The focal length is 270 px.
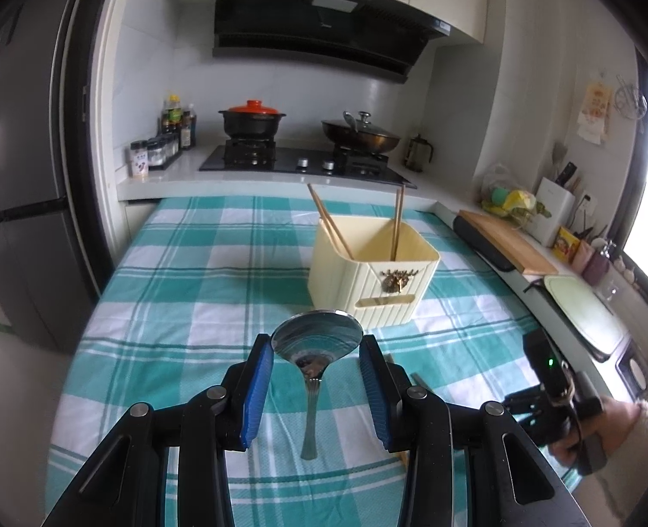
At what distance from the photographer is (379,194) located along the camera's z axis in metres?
0.801

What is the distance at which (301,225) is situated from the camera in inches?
24.98

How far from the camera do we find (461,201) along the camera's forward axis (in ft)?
3.072

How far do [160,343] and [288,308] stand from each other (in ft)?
0.647

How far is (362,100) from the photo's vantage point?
1.131 meters

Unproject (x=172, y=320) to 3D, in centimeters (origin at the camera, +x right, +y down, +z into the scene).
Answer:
(-21.7, 8.0, 33.3)

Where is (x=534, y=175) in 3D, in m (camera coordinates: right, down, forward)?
(0.851, -0.362, 0.785)

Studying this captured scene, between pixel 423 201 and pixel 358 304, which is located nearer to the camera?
pixel 358 304

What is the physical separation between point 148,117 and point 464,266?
3.764 feet

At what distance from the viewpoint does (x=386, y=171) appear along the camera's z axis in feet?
3.386

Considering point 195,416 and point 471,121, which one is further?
point 471,121

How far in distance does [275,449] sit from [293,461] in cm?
2.3

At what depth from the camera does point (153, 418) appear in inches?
2.29

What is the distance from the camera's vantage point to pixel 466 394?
12.17 inches

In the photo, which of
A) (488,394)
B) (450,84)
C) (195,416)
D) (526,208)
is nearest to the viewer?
(195,416)

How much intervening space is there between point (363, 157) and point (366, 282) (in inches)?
30.69

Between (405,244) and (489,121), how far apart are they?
83.4 centimetres

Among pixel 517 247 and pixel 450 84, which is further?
pixel 450 84

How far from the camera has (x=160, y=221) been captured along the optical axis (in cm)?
55.3

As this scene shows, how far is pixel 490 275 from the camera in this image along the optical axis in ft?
2.001

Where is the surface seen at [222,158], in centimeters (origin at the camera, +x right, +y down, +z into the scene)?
(-35.6, -37.5, 84.5)

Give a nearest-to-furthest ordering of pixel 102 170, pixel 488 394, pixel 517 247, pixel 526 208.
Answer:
pixel 488 394, pixel 102 170, pixel 517 247, pixel 526 208

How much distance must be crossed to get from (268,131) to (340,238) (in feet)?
2.243
